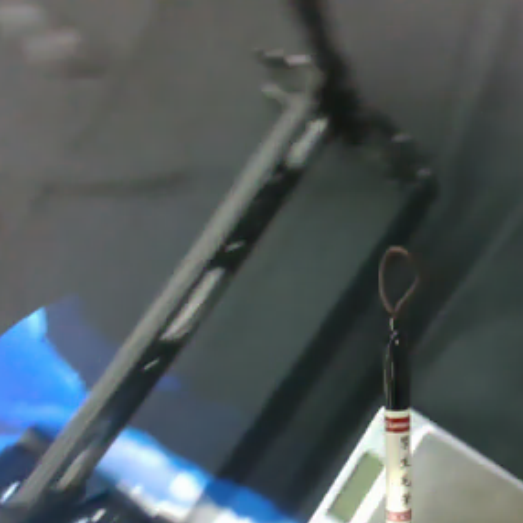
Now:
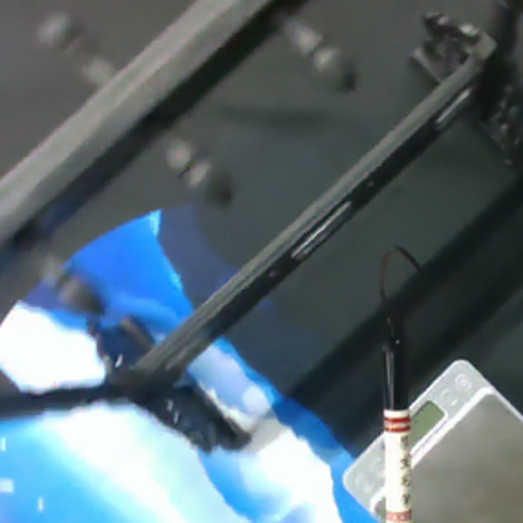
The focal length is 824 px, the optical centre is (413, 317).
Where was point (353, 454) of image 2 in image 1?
[301, 521]
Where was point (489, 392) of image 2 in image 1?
[428, 430]
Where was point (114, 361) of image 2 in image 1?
[1, 494]
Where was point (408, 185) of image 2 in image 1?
[296, 228]
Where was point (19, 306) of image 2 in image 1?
out of view
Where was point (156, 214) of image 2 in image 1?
[38, 314]
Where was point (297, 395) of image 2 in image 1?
[227, 474]
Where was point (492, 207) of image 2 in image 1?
[390, 232]
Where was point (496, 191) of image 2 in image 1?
[390, 214]
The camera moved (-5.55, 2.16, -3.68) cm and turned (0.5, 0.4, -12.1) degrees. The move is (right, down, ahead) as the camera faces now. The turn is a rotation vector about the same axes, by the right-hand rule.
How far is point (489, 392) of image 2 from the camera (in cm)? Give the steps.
Same point in image 1: (428, 430)
Lens distortion: small
Corrected for the turn = (428, 430) rotated by (-0.5, -0.4, 12.1) degrees = (397, 437)
Parallax in x = 397 − 489 = -92 px
Pixels from centre = 397 − 413 = -16 px
Depth = (focal length × move right − pixels from centre × move ahead) / parallax = (824 × (-5.55) − (-16) × (-3.68)) / (-92) = (-4573.2 − 58.88) / (-92) = -4632.08 / (-92) = 50.3 cm
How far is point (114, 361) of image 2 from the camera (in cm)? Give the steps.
Same point in image 1: (1, 494)
Lens distortion: small
Corrected for the turn = (1, 494) rotated by (-0.5, -0.4, 12.1) degrees = (-36, 411)
Parallax in x = -36 − 114 = -150 px
Pixels from centre = -36 − 413 = -449 px
Depth = (focal length × move right − pixels from centre × move ahead) / parallax = (824 × (-5.55) − (-449) × (-3.68)) / (-150) = (-4573.2 − 1652.32) / (-150) = -6225.52 / (-150) = 41.5 cm
